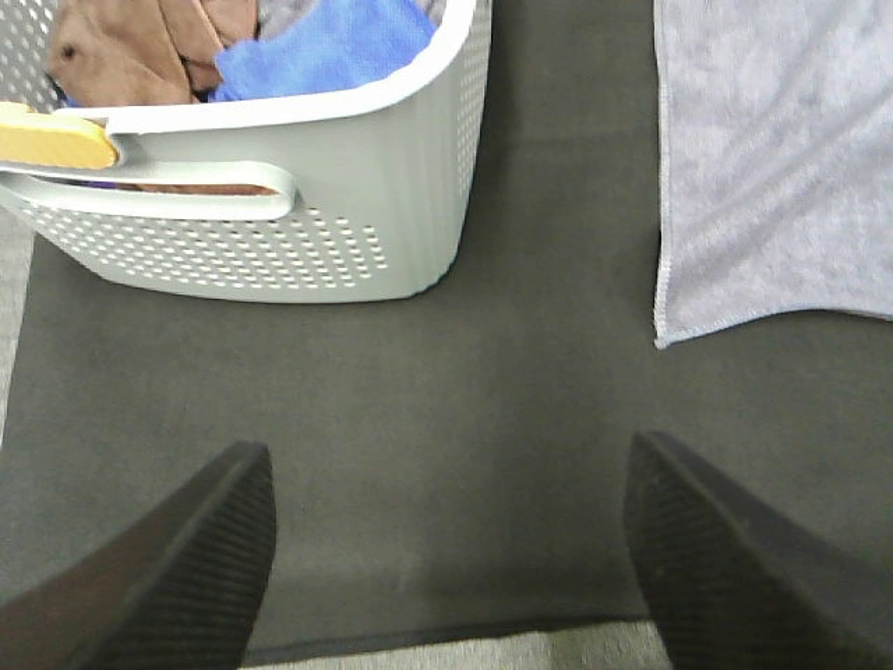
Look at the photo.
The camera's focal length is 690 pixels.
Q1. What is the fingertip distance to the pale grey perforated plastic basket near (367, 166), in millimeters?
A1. around 165mm

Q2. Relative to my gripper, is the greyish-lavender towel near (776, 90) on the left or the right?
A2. right

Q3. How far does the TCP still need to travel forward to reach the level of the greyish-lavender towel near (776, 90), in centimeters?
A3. around 35.2cm

